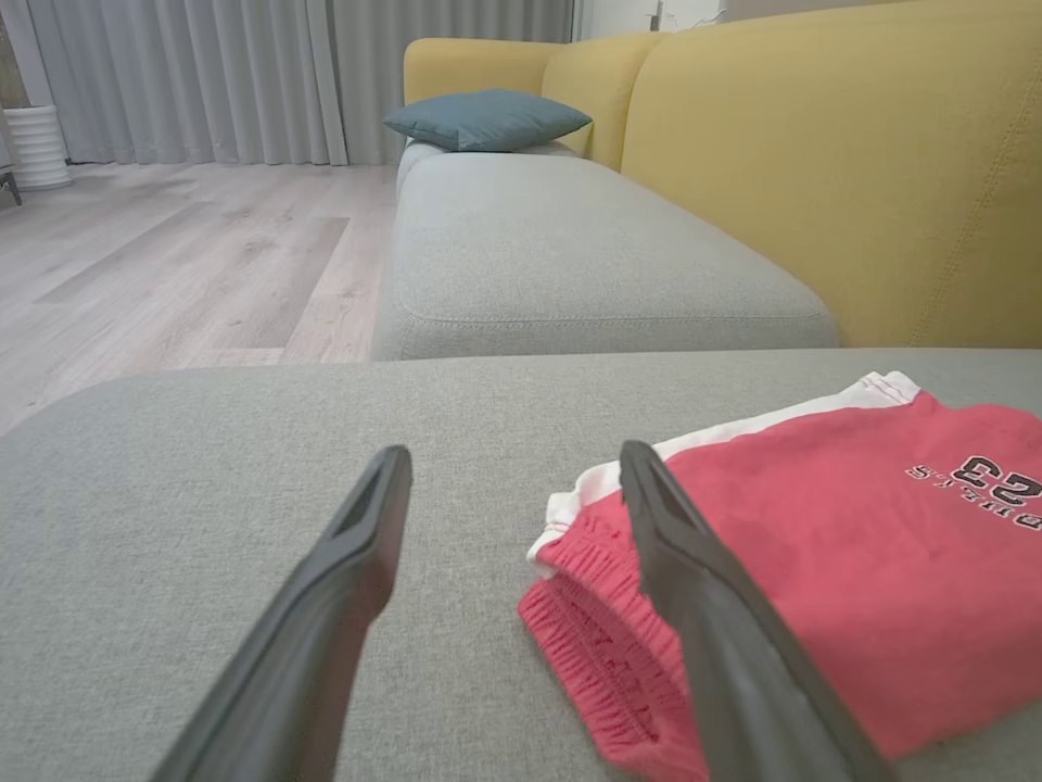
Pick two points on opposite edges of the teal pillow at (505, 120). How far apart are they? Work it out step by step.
Actual size ≈ 65.6 cm
Endpoints: (384, 120), (591, 120)
Size in the image = 591 − 384 = 207 px
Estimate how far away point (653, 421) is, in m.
0.321
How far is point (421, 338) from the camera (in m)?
0.567
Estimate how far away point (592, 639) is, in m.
0.176
